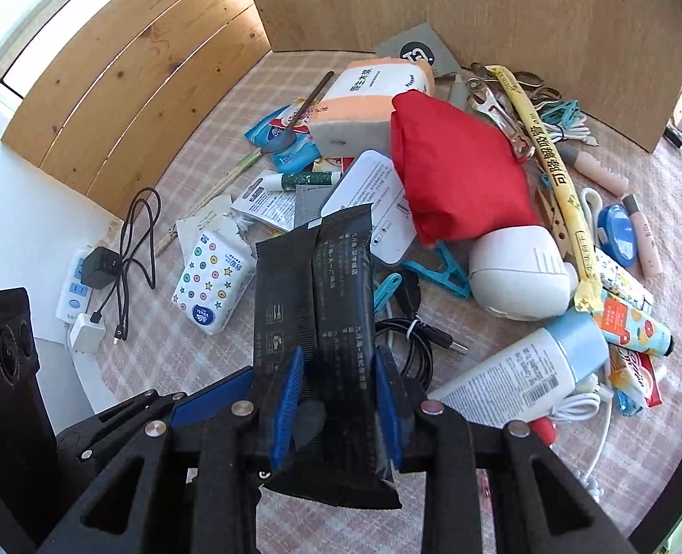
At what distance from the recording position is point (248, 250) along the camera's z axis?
0.247m

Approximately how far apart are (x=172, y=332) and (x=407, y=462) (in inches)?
10.98

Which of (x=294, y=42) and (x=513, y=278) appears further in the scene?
(x=294, y=42)

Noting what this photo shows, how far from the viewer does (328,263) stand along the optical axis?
0.438ft

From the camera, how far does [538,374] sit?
0.128 m

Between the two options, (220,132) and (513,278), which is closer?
(513,278)

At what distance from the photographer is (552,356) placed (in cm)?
12.8

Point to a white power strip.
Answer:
(74, 286)

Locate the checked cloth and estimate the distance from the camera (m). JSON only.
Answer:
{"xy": [182, 339], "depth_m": 0.260}

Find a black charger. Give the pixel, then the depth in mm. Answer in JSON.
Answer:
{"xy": [100, 268], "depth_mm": 302}

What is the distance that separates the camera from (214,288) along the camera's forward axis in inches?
8.75

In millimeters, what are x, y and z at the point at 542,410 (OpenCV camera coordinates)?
(114, 75, 126)

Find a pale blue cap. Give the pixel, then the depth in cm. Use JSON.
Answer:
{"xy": [580, 344], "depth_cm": 12.1}

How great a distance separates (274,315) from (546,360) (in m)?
0.150

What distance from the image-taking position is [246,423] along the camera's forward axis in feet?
0.236

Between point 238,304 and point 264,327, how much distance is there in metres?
0.115

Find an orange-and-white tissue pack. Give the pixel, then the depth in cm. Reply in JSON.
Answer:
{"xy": [363, 105], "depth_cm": 19.6}

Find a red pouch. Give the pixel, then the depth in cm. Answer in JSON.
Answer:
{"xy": [455, 167], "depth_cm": 14.4}

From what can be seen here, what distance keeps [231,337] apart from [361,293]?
0.548ft

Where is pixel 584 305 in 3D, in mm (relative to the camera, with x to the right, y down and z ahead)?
(144, 17, 130)

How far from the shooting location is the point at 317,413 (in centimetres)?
11.2

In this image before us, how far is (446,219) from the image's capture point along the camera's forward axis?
0.143m

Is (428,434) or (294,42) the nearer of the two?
(428,434)
